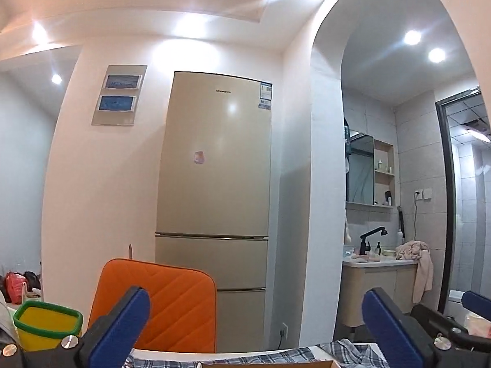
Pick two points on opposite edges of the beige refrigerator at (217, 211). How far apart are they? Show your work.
True size ~ 50.7 cm
Endpoints: (157, 209), (268, 214)
Apparent size = sqrt((268 - 157)**2 + (214 - 209)**2) = 111 px
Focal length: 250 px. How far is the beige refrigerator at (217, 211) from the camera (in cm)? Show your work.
Distance = focal length * true size / apparent size = 250 * 50.7 / 111 = 114.2 cm
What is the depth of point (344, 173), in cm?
140.0
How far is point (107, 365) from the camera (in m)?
0.07
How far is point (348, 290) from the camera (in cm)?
145.1
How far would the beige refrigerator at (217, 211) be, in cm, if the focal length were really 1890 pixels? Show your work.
Distance = focal length * true size / apparent size = 1890 * 50.7 / 111 = 863.3 cm
